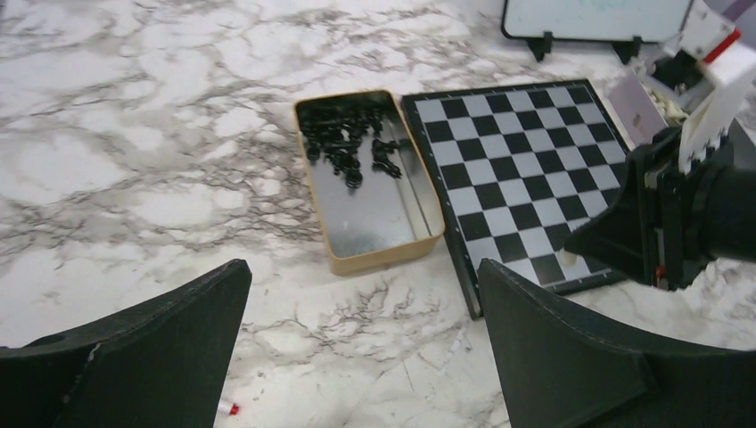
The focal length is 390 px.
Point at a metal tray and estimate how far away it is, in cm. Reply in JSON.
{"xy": [382, 218], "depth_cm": 42.4}
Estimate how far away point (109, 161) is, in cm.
41.1
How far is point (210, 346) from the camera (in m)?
0.114
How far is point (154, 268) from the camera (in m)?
0.371
